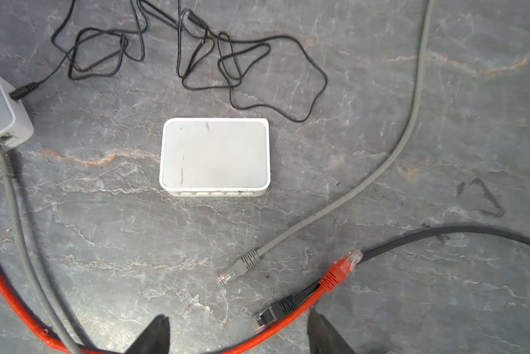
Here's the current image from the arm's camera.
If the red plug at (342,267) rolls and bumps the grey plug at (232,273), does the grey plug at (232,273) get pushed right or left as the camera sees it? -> Left
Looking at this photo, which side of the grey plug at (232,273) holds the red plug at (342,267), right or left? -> Right
